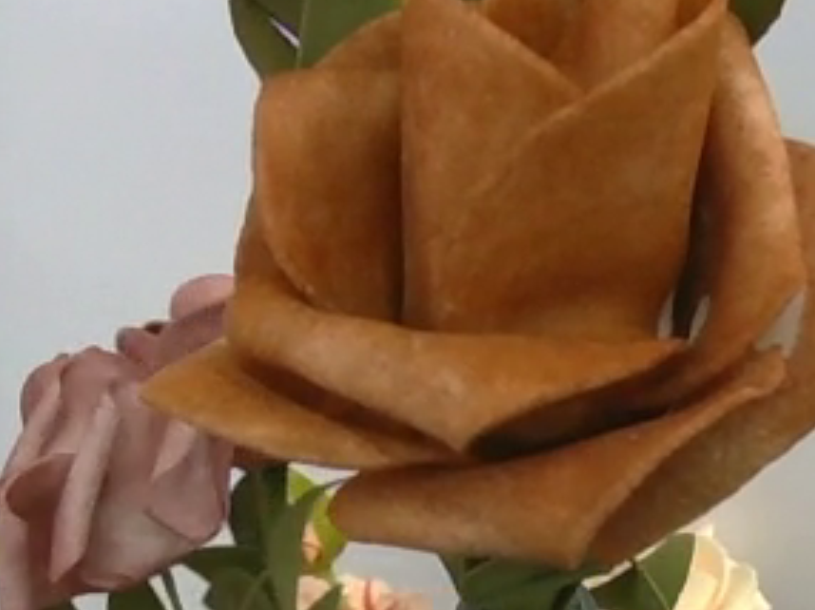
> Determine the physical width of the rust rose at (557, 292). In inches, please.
Around 2.1 in.
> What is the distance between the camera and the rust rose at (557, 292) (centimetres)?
Around 9.6 cm.
